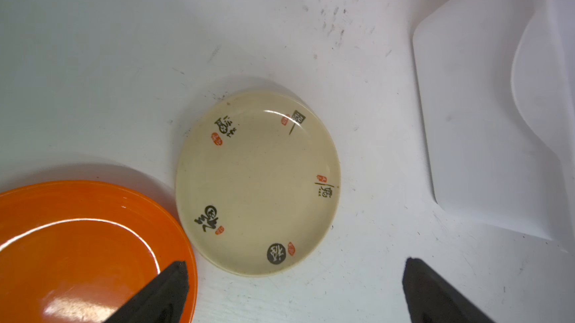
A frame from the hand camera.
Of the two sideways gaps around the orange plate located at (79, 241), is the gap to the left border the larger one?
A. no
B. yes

A. no

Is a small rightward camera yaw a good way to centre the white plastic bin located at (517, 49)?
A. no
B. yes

B. yes

